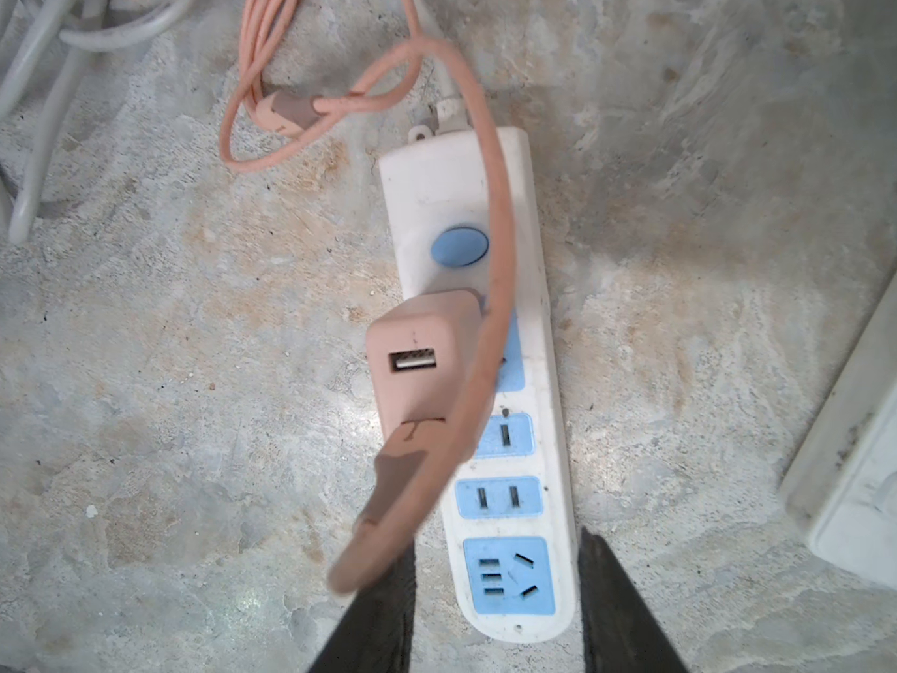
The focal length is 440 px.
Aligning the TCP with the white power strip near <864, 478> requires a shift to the right.
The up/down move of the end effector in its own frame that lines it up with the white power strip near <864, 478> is 1 inch down.
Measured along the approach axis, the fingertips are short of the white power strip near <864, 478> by 2 inches.
